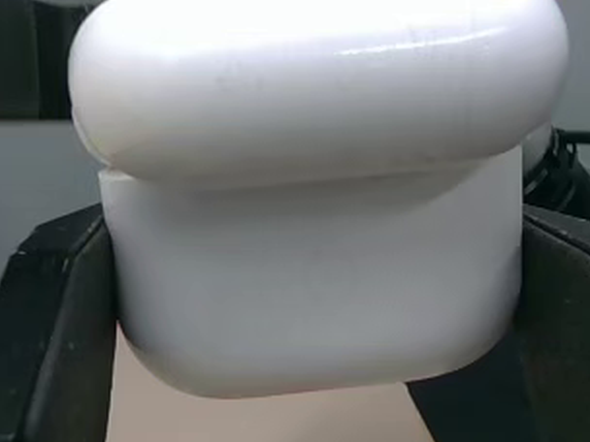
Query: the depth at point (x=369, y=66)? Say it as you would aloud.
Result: seven centimetres
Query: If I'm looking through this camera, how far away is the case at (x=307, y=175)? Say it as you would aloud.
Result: eight centimetres
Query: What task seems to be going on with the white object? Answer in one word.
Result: Grasping
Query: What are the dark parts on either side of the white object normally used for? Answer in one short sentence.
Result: They are used to grip and hold objects.
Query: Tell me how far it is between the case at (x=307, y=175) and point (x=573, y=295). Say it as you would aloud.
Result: three centimetres
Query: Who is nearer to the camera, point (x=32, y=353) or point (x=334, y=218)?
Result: point (x=32, y=353)
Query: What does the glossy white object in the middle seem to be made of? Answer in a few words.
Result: Smooth, hard plastic
